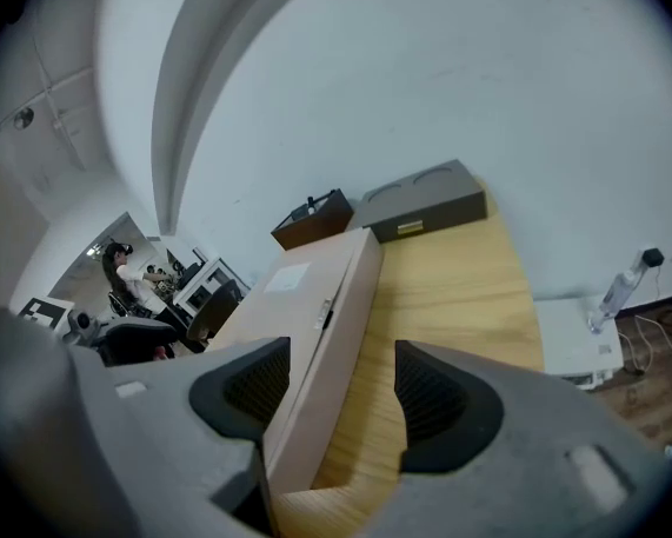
With the point at 494,140 set to zero depth, the point at 190,261 sits at 1.95 m.
Given the point at 183,311 and the point at 374,397, the farther one from the lens is the point at 183,311.
The z-distance from the camera to the point at 272,357 is 0.08 m.
The z-distance from the camera to the point at 364,409 is 0.14 m.
The picture puts the point at 231,285 at a depth of 1.14 m.
The straight-line distance between the point at 494,140 and the point at 364,409 is 0.48 m.
The direct distance between the point at 231,285 and the point at 183,311 works out to 0.72 m.
